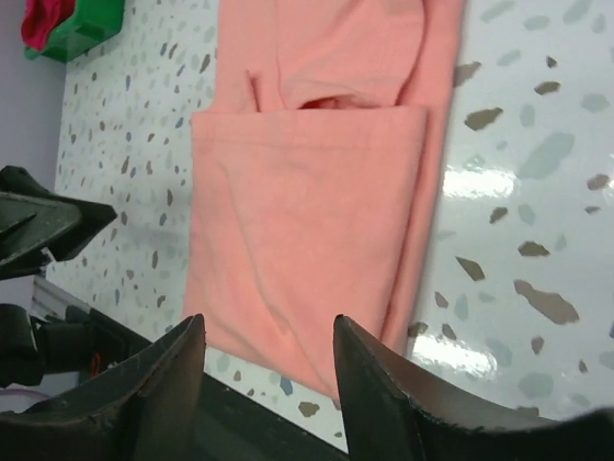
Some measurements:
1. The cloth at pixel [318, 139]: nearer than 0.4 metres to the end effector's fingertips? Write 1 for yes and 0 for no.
1
